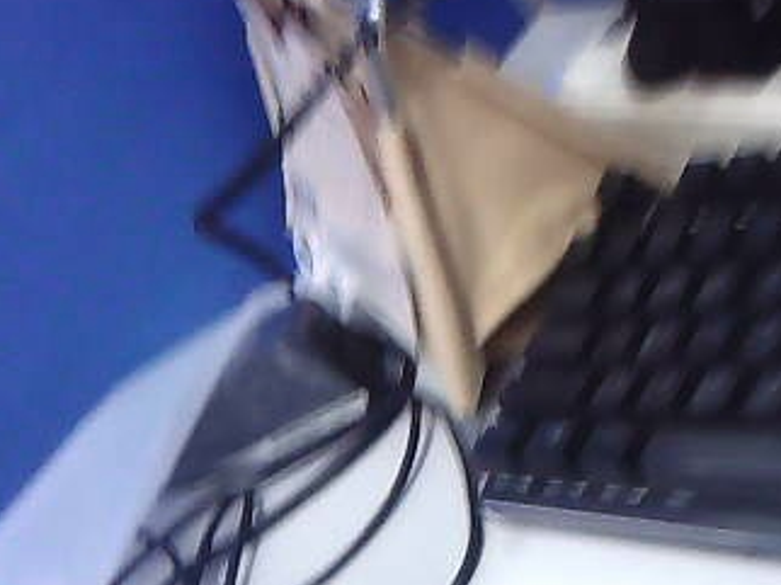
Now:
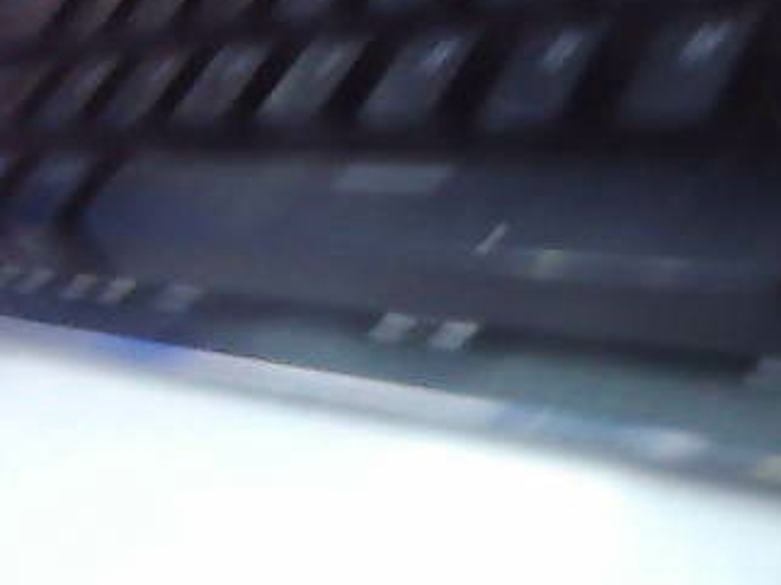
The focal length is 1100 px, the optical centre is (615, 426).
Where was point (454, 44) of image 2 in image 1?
out of view
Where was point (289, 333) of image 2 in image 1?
[755, 517]
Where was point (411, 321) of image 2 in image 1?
out of view
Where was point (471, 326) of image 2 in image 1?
out of view
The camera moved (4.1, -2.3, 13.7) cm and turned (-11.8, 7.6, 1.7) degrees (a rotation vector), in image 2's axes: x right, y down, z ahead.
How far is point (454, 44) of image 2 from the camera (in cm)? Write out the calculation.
In image 1: out of view, so can't triangulate
Depth by eye ~ 13.4 cm
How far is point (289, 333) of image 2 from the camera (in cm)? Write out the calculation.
In image 1: (755, 517)
Lens distortion: small
Without the rotation = (755, 517) rotated by (11.8, -7.6, -1.7) degrees = (607, 287)
Shift in x = 607 - 289 = 318 px
Pixels from centre = 607 - 615 = -8 px
Depth = (focal length * move right - pixels from centre * move ahead) / shift = (1100 * 4.1 - (-8) * 13.7) / 318 = (4510 - (-109.6)) / 318 = 4619.6 / 318 = 14.5 cm
